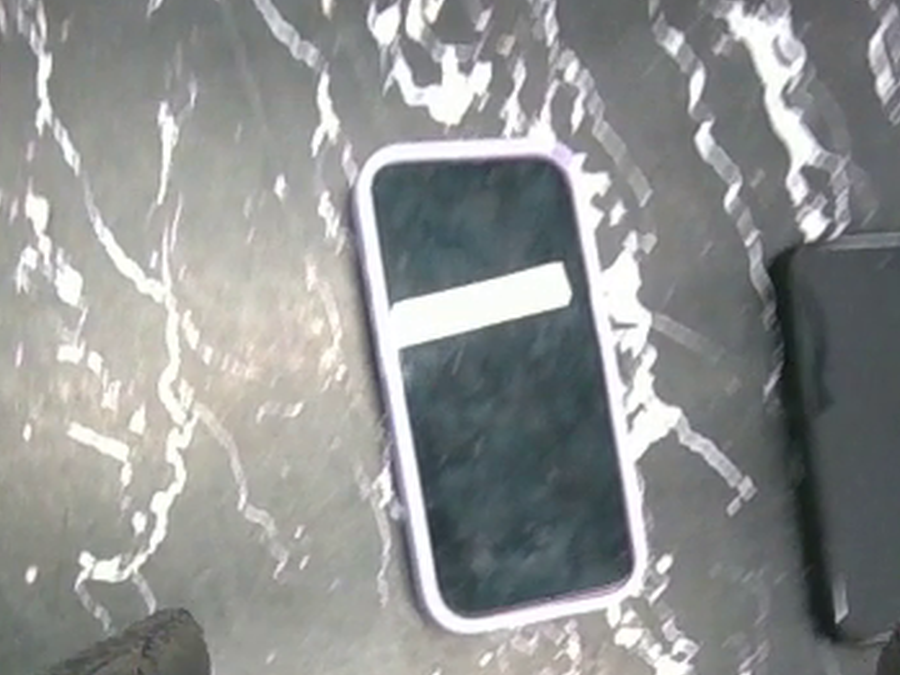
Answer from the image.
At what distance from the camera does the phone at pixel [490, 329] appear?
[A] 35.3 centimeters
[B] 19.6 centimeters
A
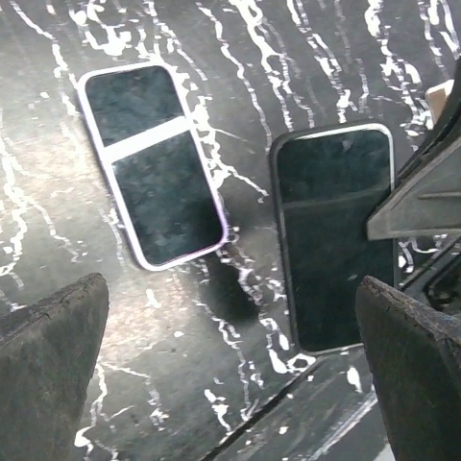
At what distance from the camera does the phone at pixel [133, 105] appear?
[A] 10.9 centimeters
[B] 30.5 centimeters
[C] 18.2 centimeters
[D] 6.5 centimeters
B
